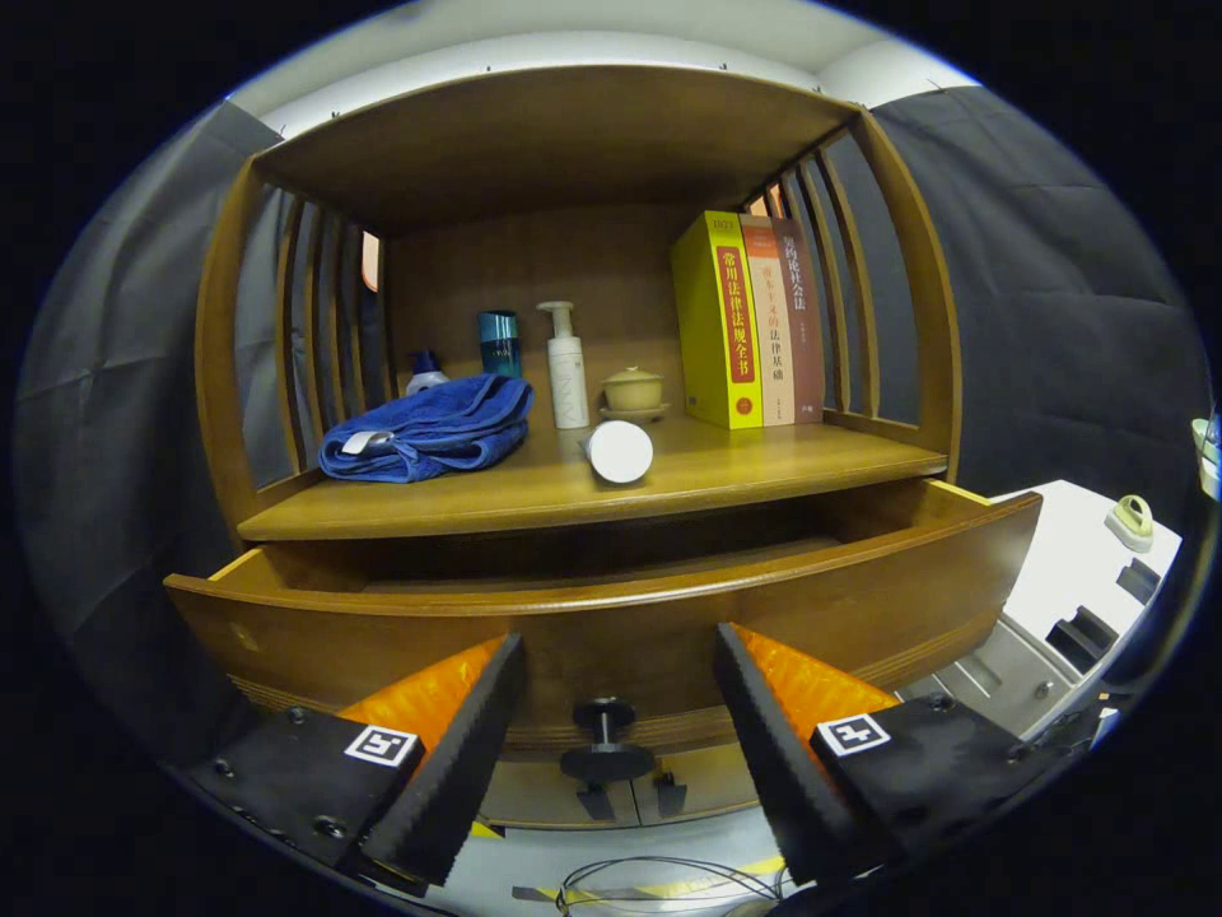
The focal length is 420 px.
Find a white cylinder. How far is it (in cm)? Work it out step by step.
Pixel: (618, 443)
Edge pixels: (587, 452), (652, 452)
Size in pixels = 652 - 587 = 65 px
True size ≈ 3.8 cm
Depth = focal length * true size / size in pixels = 420 * 3.8 / 65 = 24.6 cm
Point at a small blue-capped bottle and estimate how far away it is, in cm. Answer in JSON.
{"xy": [498, 322], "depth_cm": 47.1}
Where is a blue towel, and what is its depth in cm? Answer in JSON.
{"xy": [453, 424], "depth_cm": 32.0}
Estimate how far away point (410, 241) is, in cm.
46.6
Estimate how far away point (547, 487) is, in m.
0.267
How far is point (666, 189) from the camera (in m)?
0.422
